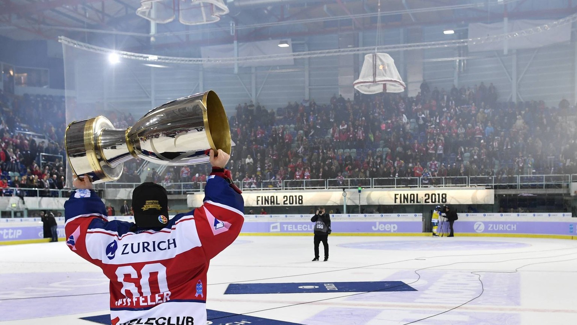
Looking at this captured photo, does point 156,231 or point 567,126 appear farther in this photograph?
point 567,126

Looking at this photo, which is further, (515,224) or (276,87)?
(276,87)

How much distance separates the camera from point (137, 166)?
28.9m

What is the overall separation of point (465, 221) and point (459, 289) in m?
16.4

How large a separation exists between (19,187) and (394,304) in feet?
70.2

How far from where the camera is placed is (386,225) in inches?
981

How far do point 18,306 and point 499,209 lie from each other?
22.5m

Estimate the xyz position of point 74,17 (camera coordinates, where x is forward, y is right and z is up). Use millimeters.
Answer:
(31844, -12594, 8518)

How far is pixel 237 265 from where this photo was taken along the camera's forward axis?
41.8 ft

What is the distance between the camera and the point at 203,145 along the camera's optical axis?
1.81 meters

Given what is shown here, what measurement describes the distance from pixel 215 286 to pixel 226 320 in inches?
120

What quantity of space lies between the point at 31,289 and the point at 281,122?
1019 inches

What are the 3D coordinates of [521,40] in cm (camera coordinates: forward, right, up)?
(3073, 1325, 692)

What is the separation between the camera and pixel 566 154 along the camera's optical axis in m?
26.0

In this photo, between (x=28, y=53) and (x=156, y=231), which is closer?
(x=156, y=231)

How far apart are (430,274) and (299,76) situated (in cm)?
2707

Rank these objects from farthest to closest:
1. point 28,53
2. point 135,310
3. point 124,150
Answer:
point 28,53, point 135,310, point 124,150

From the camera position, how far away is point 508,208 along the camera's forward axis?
25203mm

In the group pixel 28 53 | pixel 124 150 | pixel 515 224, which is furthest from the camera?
pixel 28 53

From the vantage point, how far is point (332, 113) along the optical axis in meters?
33.3

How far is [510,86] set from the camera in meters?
31.8

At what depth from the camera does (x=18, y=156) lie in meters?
27.1

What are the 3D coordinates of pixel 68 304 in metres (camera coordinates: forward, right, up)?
(7.56, -3.08, -1.99)
